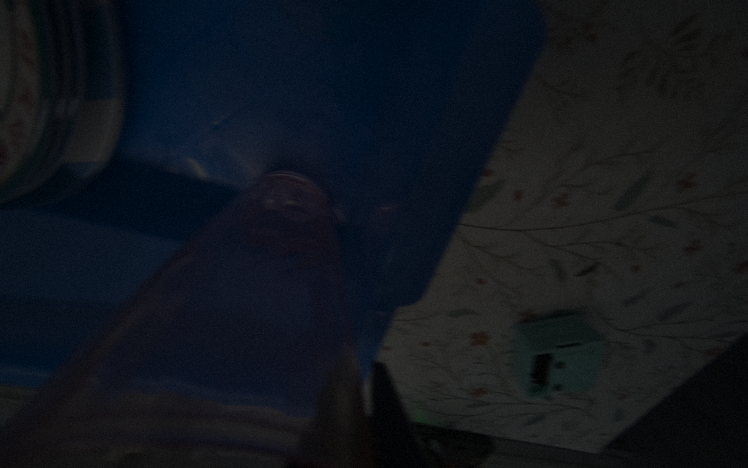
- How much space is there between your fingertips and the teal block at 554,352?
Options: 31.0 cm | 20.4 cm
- 20.4 cm
